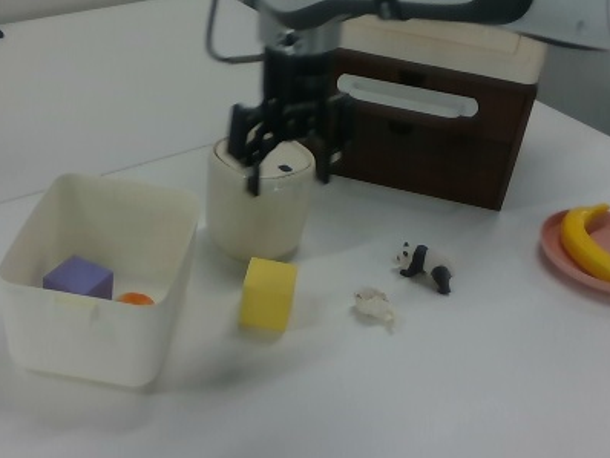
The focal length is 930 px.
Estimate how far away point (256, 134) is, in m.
1.01
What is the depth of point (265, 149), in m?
0.99
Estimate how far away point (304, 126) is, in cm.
100.7
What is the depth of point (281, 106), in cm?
98.2
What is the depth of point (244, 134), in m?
0.97
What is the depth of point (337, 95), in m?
1.02
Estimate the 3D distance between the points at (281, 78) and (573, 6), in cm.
34.7
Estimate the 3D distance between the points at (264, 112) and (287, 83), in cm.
4.4
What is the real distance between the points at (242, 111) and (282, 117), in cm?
4.6
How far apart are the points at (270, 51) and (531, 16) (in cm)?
34.1
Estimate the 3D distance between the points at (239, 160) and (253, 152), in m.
0.03
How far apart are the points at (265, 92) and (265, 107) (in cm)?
1.6
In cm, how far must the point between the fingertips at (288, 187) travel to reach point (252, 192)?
5.2
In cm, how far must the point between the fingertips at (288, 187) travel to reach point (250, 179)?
5.8
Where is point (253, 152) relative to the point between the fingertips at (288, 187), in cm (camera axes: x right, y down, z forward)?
-4.0, -3.7, -3.4
